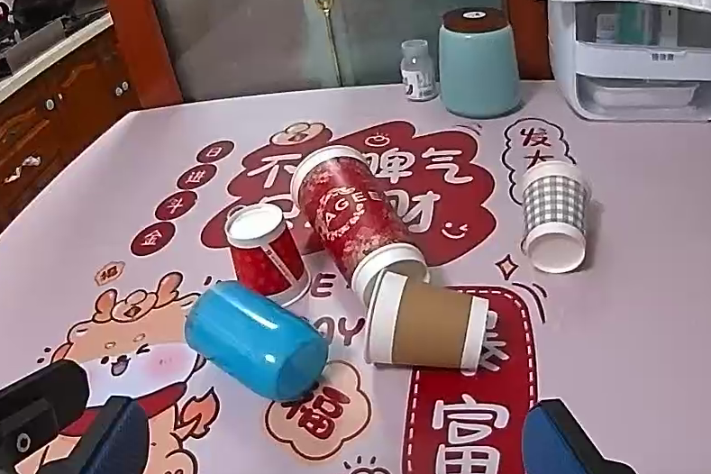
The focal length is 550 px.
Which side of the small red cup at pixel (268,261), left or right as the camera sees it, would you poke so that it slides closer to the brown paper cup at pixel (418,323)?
left
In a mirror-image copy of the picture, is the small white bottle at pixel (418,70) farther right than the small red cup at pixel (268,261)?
no
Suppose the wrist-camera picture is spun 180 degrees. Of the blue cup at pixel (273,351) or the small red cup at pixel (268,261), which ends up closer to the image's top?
the blue cup
